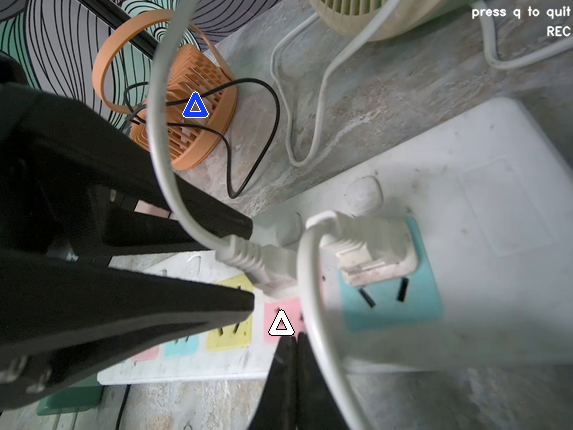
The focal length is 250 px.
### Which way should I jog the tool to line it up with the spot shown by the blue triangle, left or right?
I'm going with left.

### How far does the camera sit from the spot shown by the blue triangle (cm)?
The depth is 28.5 cm.

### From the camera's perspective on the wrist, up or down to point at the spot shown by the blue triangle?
Up from the camera's view.

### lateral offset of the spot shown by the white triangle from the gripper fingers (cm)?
From here, 0.5 cm to the left.

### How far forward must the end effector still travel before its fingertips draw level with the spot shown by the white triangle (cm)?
Around 1.7 cm to go.

